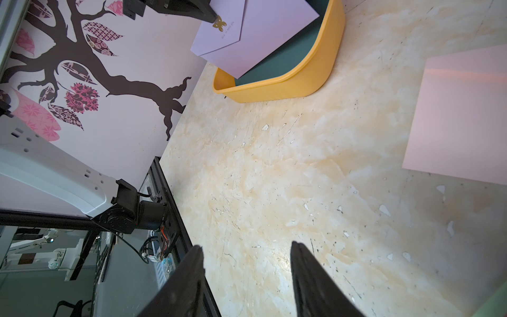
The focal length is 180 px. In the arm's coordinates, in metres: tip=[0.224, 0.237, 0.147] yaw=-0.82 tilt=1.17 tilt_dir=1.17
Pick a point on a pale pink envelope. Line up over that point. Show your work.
Pale pink envelope: at (456, 145)
Going straight down, the gripper lands at: (340, 260)
Offset right in the image ≈ 0.114 m
Offset up in the image ≈ 0.077 m
Image right, in the arm's axes = (cos(yaw), sin(yaw)) = (cos(-0.82), sin(-0.82)) = (0.682, -0.731)
Image up, in the arm's axes = (-sin(yaw), cos(yaw)) = (0.731, 0.682)
Move = offset right × image right + offset up × image up = 0.114 × (0.682, -0.731) + 0.077 × (0.731, 0.682) = (0.134, -0.031) m
Goal = tip + move = (0.224, 0.237) + (0.134, -0.031) = (0.358, 0.206) m
Length of the move = √(0.134² + (-0.031)²) = 0.138 m
Lined up before the move (within 0.02 m)? 0.138 ≥ 0.02, so no
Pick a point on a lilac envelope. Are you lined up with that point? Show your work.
Lilac envelope: at (235, 47)
Going straight down, the gripper lands at: (340, 260)
Offset right in the image ≈ -0.069 m
Offset up in the image ≈ 0.303 m
Image right, in the arm's axes = (cos(yaw), sin(yaw)) = (cos(-0.82), sin(-0.82)) = (0.682, -0.731)
Image up, in the arm's axes = (-sin(yaw), cos(yaw)) = (0.731, 0.682)
Move = offset right × image right + offset up × image up = -0.069 × (0.682, -0.731) + 0.303 × (0.731, 0.682) = (0.174, 0.257) m
Goal = tip + move = (0.224, 0.237) + (0.174, 0.257) = (0.398, 0.494) m
Length of the move = √(0.174² + 0.257²) = 0.310 m
Lined up (within 0.02 m)? 0.310 ≥ 0.02, so no
